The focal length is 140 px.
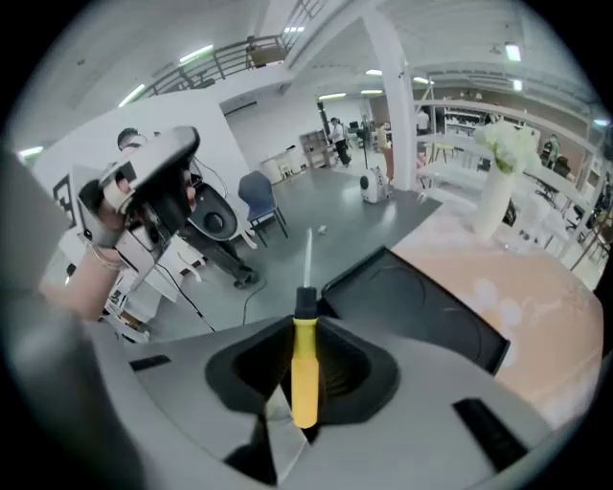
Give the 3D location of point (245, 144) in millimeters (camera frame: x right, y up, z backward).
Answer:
(-1832, 2961, -3511)

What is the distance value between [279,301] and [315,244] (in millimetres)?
758

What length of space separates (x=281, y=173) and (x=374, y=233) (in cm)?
388.0

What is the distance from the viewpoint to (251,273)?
1.62 metres

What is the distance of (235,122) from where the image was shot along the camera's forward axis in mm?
3055

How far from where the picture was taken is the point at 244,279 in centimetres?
157.1

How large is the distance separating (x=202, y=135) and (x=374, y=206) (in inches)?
95.43

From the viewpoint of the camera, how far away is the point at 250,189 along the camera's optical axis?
5.792ft

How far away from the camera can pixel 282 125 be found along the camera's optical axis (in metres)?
3.64

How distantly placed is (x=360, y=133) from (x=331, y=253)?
2.60 metres

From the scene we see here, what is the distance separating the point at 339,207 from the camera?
2.08m

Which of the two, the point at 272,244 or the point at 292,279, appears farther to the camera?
the point at 272,244

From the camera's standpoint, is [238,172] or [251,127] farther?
[251,127]

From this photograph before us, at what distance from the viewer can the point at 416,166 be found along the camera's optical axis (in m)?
1.54

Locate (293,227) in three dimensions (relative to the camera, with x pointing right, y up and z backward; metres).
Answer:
(-0.222, 0.283, -2.106)

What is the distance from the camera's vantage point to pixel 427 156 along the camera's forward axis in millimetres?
2260

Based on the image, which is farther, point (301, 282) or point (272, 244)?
point (272, 244)

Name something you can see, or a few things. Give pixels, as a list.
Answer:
- black box (421, 307)
